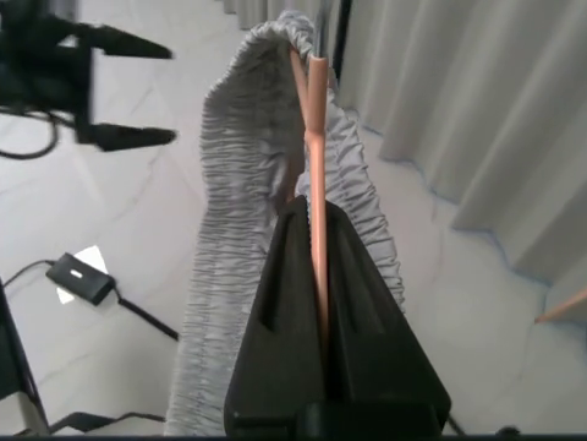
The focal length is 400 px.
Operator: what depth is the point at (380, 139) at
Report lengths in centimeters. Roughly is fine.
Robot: 170 centimeters
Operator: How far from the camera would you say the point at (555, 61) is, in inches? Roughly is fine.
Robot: 38 inches
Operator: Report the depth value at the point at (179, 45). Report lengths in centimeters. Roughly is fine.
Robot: 214 centimeters
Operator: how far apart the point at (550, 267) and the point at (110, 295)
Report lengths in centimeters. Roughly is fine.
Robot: 138 centimeters
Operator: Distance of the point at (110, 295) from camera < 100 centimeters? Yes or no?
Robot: No
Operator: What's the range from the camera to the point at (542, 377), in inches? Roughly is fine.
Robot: 45 inches
